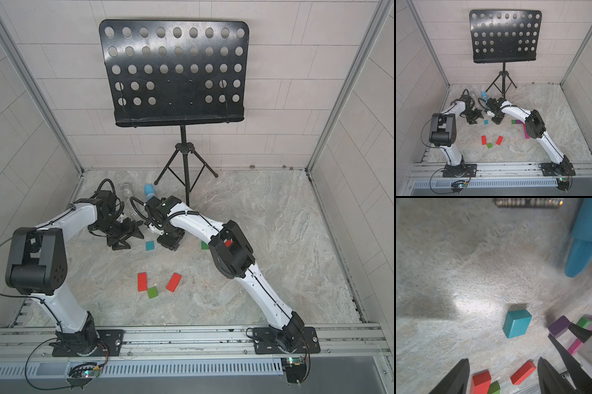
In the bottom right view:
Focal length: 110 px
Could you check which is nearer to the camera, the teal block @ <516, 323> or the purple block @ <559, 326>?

teal block

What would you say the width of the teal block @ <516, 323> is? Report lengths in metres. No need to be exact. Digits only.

0.03

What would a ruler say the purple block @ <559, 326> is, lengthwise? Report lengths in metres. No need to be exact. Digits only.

0.04

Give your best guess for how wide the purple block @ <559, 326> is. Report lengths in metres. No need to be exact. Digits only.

0.02

